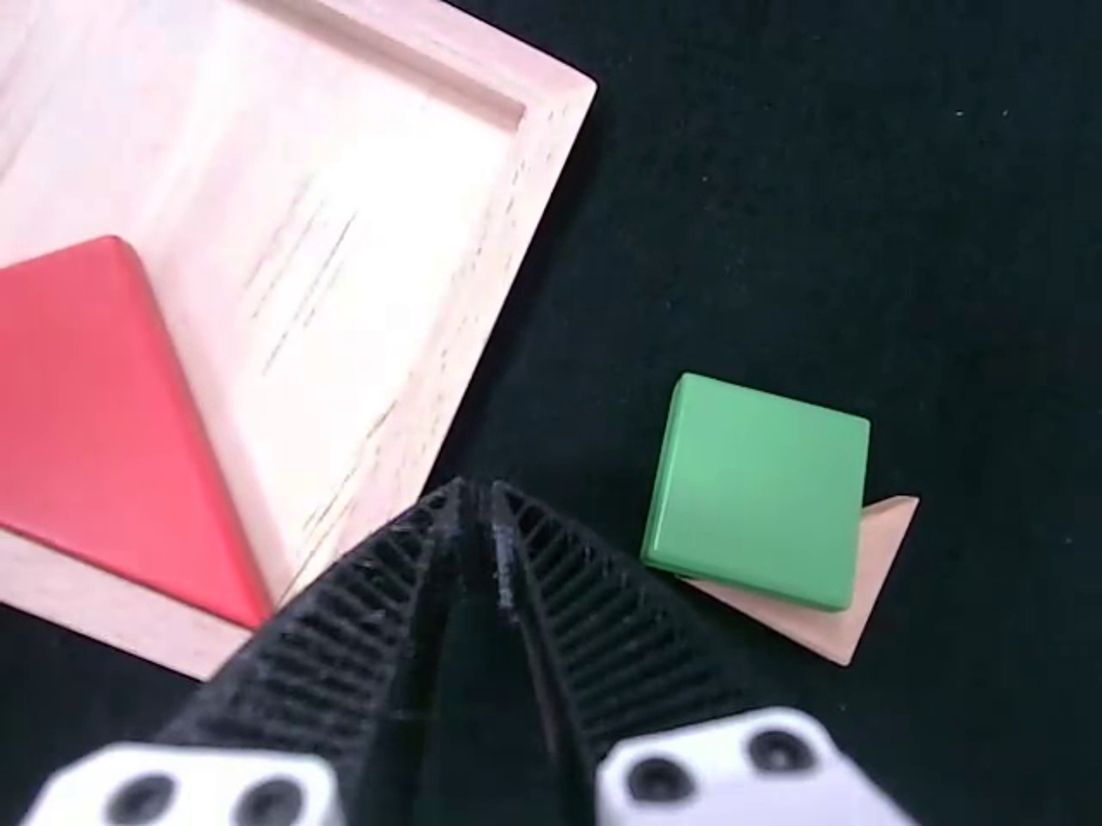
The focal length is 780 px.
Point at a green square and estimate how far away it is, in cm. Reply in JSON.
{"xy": [758, 489], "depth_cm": 13.5}
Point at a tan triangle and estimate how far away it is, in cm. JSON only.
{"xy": [861, 584], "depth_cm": 14.3}
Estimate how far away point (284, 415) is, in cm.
13.6
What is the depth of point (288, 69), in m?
0.140
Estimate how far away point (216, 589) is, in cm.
12.9
